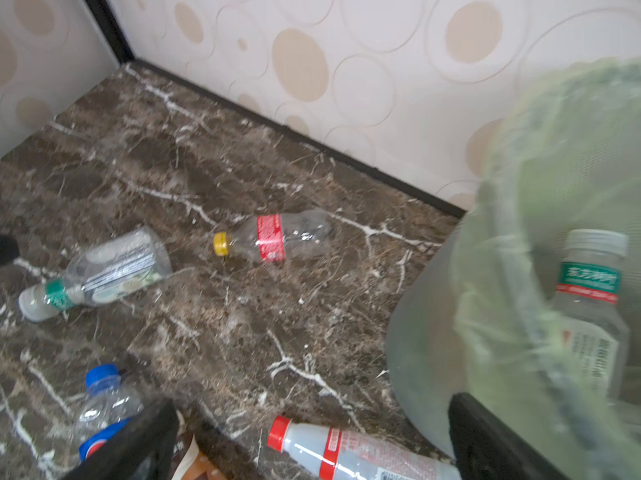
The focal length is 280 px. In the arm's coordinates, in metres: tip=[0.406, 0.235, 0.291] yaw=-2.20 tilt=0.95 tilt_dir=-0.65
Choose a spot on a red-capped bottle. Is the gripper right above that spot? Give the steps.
Red-capped bottle: pixel (368, 462)
Where the gripper would land: (304, 408)
Offset right in the picture ~ 0.063 m
Offset up in the picture ~ -0.044 m
Picture right, in the arm's axes = (cos(yaw), sin(yaw)) = (cos(-2.20), sin(-2.20)) = (-0.589, -0.808)
Picture up, in the arm's axes = (-sin(yaw), cos(yaw)) = (0.808, -0.589)
Move = offset right * picture right + offset up * picture up = 0.063 * (-0.589, -0.808) + (-0.044) * (0.808, -0.589) = (-0.073, -0.025) m
New position = tip + move = (0.406, 0.235) + (-0.073, -0.025) = (0.333, 0.210) m
Distance to move = sqrt((-0.073)**2 + (-0.025)**2) = 0.077 m
Lined up (within 0.02 m)? 0.077 >= 0.02, so no
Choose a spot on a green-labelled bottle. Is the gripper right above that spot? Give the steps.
Green-labelled bottle: pixel (102, 275)
Where the gripper would land: (304, 408)
Offset right in the picture ~ -0.249 m
Offset up in the picture ~ 0.137 m
Picture right, in the arm's axes = (cos(yaw), sin(yaw)) = (cos(-2.20), sin(-2.20)) = (-0.589, -0.808)
Picture up, in the arm's axes = (-sin(yaw), cos(yaw)) = (0.808, -0.589)
Move = offset right * picture right + offset up * picture up = -0.249 * (-0.589, -0.808) + 0.137 * (0.808, -0.589) = (0.257, 0.120) m
New position = tip + move = (0.406, 0.235) + (0.257, 0.120) = (0.663, 0.355) m
Distance to move = sqrt(0.257**2 + 0.120**2) = 0.284 m
Lined up (within 0.02 m)? 0.284 >= 0.02, so no
